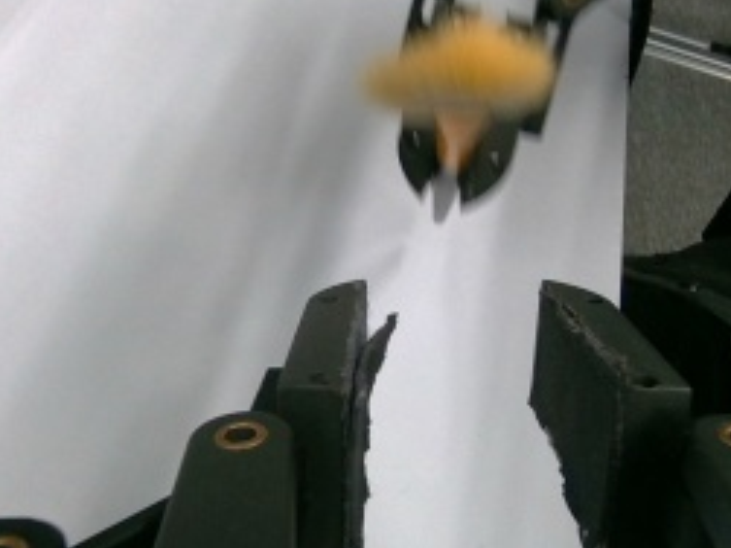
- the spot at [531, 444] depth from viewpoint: 22.8 centimeters
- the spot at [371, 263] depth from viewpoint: 25.4 centimeters
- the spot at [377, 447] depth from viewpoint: 22.1 centimeters
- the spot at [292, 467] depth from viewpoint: 6.6 centimeters
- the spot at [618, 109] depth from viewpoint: 30.9 centimeters
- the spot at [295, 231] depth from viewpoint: 25.6 centimeters
